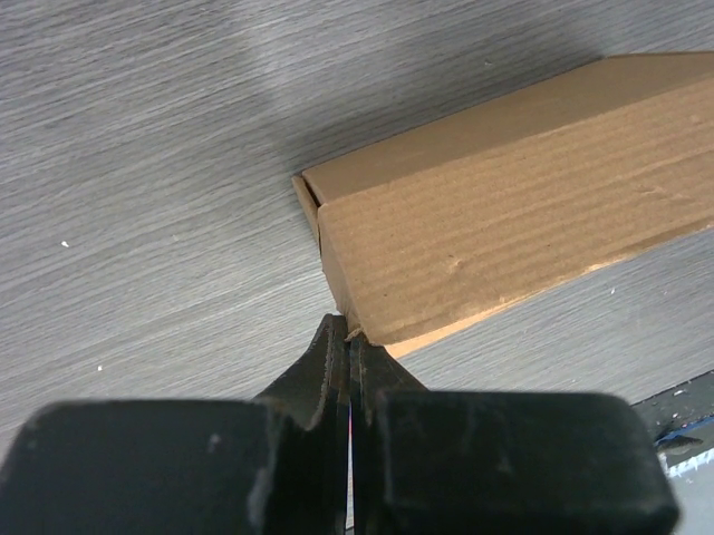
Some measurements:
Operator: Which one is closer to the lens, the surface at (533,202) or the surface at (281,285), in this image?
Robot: Should be the surface at (533,202).
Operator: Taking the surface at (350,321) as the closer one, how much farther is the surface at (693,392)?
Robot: It's 25.3cm deeper.
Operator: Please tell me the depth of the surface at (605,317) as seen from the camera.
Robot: Approximately 31.6cm.
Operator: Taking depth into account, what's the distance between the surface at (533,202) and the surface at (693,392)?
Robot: That's roughly 37.4cm.
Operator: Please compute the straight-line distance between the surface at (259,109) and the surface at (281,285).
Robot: It's about 9.3cm.
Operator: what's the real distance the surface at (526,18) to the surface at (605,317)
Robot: It comes to 21.2cm.
